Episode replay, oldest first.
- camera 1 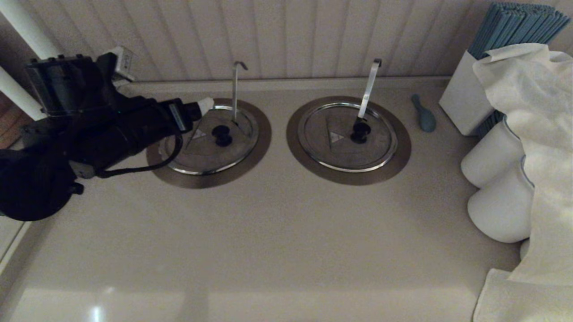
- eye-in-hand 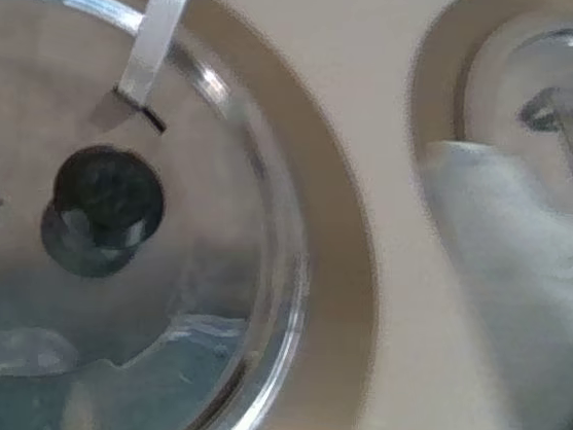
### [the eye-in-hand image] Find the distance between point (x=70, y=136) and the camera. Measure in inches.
~10.8 in

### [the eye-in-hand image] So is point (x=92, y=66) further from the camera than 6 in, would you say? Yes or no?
yes

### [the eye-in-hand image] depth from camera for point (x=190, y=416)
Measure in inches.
~9.5 in

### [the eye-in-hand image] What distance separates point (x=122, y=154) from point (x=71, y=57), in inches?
~2.4 in

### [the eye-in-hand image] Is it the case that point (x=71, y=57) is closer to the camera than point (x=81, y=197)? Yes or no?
no

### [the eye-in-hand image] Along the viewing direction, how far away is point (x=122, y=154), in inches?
~10.3 in

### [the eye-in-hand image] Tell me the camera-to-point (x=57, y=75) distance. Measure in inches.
~11.1 in

